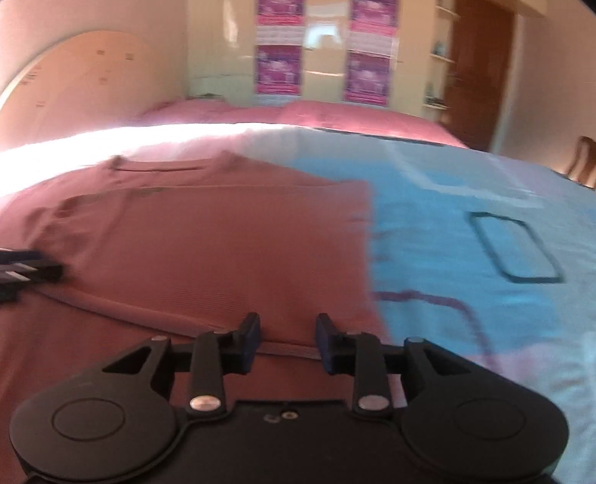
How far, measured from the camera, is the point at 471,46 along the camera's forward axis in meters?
2.158

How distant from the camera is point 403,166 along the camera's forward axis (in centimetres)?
37.4

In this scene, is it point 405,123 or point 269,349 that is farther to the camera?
point 405,123

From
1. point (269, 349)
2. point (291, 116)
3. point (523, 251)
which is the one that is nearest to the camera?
point (269, 349)

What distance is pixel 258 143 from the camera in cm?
40.7

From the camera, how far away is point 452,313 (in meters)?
0.181

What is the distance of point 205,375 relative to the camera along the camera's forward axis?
0.218 ft

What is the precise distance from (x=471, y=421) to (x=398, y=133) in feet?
4.748

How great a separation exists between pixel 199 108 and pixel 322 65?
3.815 feet

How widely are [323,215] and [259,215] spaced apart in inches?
2.30

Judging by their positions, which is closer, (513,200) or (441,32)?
(513,200)

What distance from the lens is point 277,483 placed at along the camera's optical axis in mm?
35

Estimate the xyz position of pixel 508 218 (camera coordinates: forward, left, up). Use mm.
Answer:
(293, -273, 34)

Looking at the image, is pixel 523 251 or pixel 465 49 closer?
pixel 523 251

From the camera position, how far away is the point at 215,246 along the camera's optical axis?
8.77 inches

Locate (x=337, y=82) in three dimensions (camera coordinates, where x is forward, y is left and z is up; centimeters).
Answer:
(222.0, -35.4, 142.7)

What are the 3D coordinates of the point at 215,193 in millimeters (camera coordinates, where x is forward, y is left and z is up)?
(284, 86, 51)

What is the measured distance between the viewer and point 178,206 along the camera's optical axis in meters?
0.264

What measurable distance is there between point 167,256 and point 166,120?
158.4 centimetres

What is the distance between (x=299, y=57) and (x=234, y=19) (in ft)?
2.241

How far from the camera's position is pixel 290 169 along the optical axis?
33.9 cm

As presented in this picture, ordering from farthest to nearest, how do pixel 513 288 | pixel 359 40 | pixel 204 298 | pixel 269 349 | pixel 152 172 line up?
pixel 359 40
pixel 152 172
pixel 513 288
pixel 204 298
pixel 269 349

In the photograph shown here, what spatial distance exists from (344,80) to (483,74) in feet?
6.021
